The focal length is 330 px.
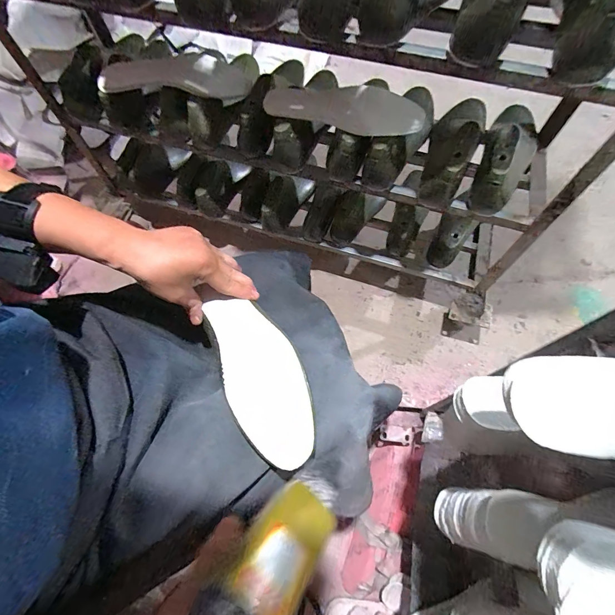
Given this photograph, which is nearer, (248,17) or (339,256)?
(248,17)

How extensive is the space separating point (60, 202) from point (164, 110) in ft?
1.442

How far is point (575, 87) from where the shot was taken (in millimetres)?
365

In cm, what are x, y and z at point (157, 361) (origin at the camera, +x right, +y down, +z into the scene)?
(-18.0, 6.5, 39.4)

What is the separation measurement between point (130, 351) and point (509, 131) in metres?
0.650

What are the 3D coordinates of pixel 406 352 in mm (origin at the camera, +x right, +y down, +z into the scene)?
(251, 114, 838)

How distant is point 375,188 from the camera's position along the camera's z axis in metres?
0.600

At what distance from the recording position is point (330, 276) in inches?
36.16

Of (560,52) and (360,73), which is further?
(360,73)

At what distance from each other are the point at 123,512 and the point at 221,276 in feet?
0.820

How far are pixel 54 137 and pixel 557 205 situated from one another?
1.364 metres

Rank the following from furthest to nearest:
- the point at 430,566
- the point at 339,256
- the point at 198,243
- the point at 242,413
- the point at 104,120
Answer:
the point at 339,256 > the point at 104,120 > the point at 430,566 > the point at 198,243 > the point at 242,413

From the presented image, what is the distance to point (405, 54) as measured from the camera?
41.0 centimetres

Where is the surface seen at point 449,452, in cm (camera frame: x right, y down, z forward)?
(23.9, 24.4, 55.6)

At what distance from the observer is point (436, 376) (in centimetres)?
80.4

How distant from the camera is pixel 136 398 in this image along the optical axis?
1.229ft

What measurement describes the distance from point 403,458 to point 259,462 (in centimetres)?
45.2

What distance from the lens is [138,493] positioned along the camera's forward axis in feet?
1.055

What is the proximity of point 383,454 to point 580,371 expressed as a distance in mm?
556

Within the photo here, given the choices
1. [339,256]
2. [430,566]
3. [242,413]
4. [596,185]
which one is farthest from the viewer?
[596,185]

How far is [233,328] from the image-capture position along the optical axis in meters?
0.372

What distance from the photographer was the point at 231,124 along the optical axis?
1.983ft

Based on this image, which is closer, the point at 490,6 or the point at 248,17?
the point at 490,6
